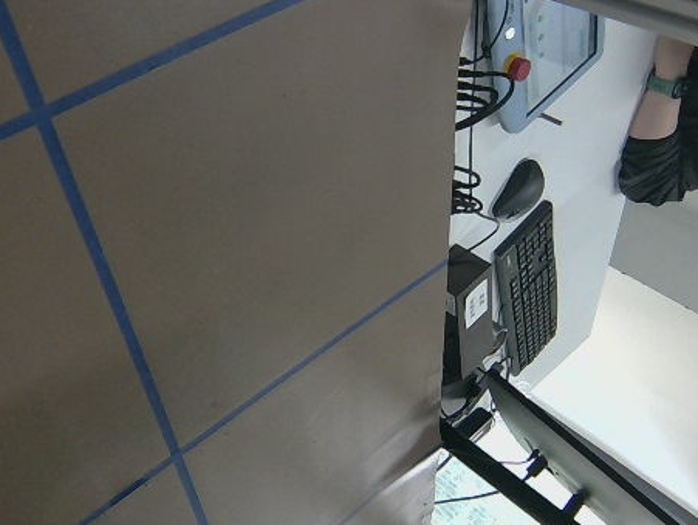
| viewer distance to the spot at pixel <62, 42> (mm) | 420 |
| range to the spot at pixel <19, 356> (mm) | 511 |
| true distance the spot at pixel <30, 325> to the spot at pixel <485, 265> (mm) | 724 |
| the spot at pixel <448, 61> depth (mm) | 690 |
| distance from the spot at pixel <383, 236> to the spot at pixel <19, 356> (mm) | 385 |
